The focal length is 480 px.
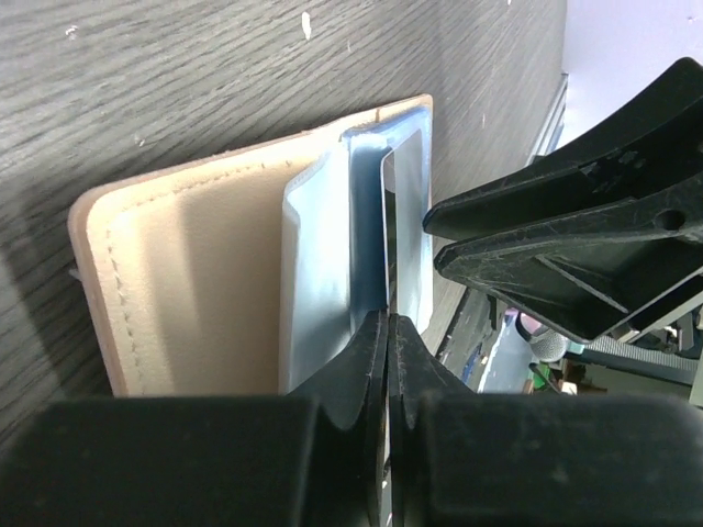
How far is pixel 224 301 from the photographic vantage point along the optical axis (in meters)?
0.104

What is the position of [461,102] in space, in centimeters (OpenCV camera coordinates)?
(5.7, -8.3, 23.9)

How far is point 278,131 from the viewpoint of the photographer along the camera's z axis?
0.118 m

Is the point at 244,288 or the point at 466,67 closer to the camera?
the point at 244,288

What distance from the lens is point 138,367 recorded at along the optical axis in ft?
0.285

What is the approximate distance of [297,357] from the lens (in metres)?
0.115

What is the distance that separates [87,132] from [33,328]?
0.031m

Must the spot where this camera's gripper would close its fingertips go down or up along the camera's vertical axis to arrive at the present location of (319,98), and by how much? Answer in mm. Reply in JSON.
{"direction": "up", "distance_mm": 64}

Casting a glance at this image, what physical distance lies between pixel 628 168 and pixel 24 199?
19.6 cm

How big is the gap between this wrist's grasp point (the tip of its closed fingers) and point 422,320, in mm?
51

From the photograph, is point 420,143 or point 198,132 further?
point 420,143

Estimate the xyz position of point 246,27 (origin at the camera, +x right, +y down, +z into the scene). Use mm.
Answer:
(-22, -50, 103)

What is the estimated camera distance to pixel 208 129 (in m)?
0.099

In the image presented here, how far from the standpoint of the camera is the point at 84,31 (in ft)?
0.246

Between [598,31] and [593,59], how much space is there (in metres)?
0.037

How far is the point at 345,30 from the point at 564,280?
0.404ft

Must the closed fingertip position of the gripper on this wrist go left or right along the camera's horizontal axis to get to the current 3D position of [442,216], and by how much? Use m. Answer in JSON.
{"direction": "right", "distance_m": 0.026}

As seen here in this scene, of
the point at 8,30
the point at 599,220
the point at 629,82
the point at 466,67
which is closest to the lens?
the point at 8,30

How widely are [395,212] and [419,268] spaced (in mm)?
38

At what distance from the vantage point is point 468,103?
0.817 feet

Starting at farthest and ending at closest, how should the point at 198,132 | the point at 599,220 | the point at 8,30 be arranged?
the point at 599,220 → the point at 198,132 → the point at 8,30

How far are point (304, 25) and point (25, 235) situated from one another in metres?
0.081

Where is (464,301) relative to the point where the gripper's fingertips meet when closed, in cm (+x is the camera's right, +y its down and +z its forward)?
(6.5, 0.7, 16.3)

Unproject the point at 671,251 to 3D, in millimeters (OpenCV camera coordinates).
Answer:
(122, -4, 169)

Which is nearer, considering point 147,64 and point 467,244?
point 147,64

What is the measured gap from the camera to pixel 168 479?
32 millimetres

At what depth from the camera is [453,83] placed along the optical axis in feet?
0.731
